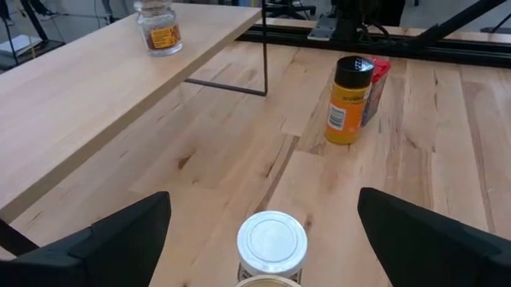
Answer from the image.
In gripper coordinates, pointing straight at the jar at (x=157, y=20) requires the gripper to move up.
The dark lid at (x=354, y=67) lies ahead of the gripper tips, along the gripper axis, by 25 cm.
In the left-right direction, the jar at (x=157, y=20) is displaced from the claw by 10 cm left.
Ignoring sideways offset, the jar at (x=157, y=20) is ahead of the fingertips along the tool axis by 21 cm.
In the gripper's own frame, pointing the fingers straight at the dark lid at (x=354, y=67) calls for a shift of 13 cm right and 4 cm up.
